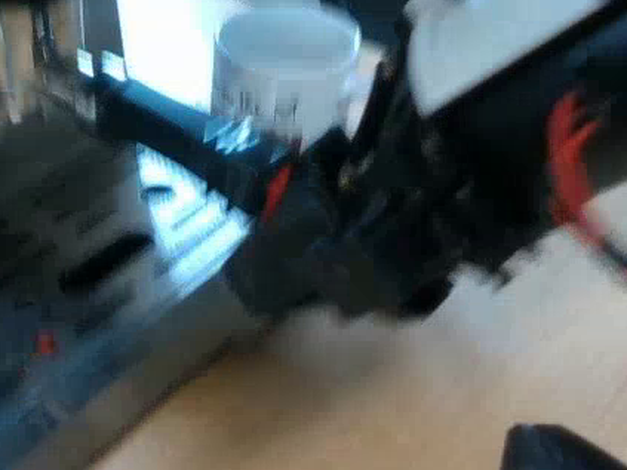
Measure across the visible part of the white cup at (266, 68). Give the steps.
Physical size ≈ 7.4 cm
Edge pixels: (216, 58), (351, 85)
Apparent size = √((351 − 216)² + (85 − 58)²) = 138 px
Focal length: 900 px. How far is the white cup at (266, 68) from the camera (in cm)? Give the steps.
Distance = focal length × physical size ÷ apparent size = 900 × 7.4 ÷ 138 = 48.3 cm
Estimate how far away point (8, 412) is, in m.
0.34
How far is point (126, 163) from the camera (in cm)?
46.3
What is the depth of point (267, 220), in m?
0.28
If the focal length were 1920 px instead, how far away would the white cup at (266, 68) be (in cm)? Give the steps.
Distance = focal length × physical size ÷ apparent size = 1920 × 7.4 ÷ 138 = 103.0 cm
